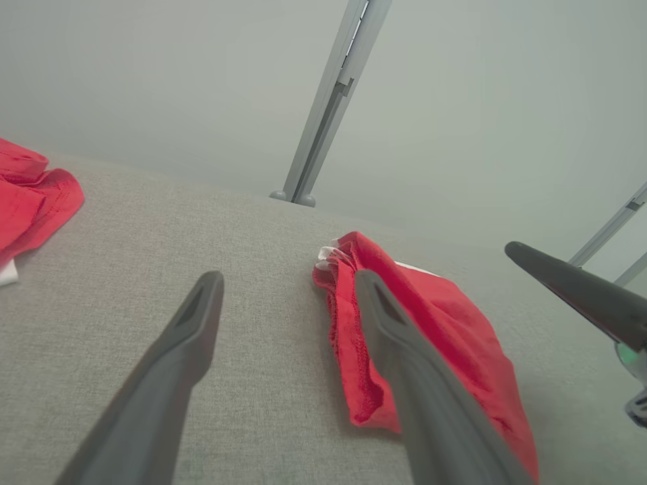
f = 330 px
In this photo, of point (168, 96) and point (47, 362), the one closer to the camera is point (47, 362).
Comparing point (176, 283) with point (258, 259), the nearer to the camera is point (176, 283).
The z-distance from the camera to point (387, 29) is 0.628 m.
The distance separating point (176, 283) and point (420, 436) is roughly 0.213 m.
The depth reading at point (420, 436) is 0.062 m.
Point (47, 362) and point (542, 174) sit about 1.073 m from each other.
